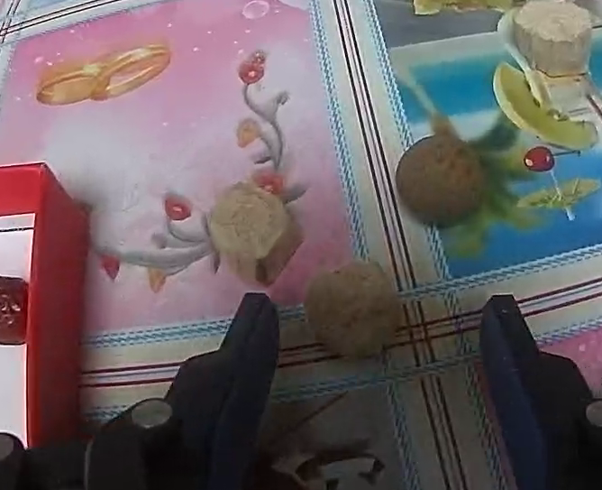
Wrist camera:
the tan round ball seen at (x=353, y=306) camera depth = 12.3 centimetres.
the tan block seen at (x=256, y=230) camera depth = 13.4 centimetres.
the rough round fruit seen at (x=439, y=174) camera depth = 12.9 centimetres.
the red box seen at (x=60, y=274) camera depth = 13.1 centimetres.
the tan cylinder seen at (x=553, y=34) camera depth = 14.6 centimetres.
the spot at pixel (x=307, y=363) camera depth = 13.1 centimetres.
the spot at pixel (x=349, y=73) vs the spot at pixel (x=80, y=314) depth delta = 2.7 centimetres.
